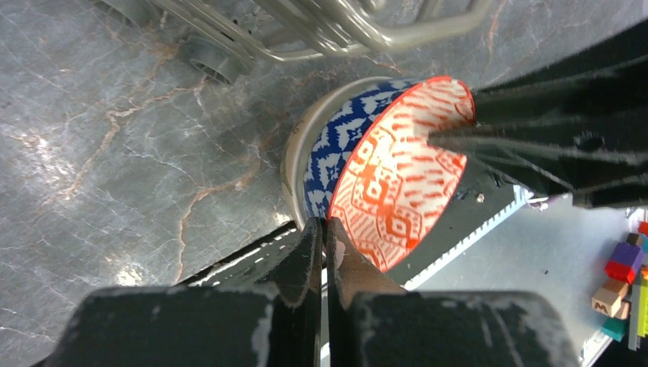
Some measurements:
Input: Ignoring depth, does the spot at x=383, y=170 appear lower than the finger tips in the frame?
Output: no
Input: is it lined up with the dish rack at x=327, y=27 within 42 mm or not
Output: no
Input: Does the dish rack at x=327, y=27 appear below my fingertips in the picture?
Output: no
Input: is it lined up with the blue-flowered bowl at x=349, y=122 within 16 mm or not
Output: no
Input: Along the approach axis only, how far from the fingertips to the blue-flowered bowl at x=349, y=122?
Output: 32 mm
